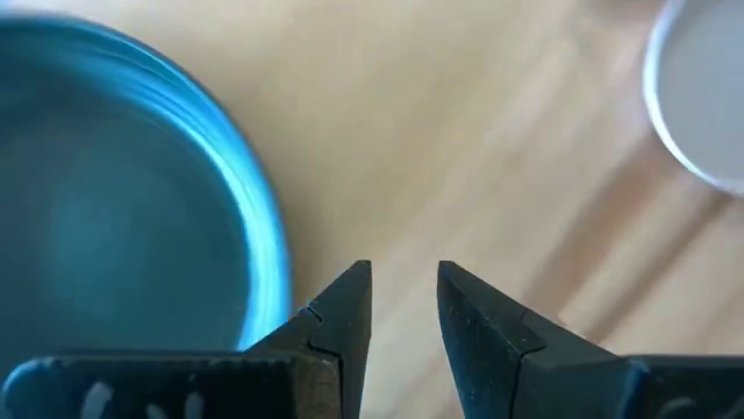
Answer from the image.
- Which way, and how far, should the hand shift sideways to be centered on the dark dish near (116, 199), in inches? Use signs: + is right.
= -8.6
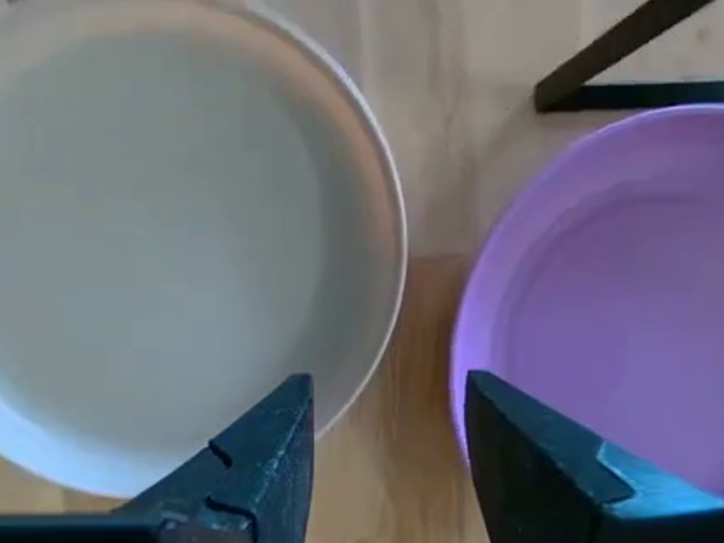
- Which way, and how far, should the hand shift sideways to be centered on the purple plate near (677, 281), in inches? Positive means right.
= 5.2
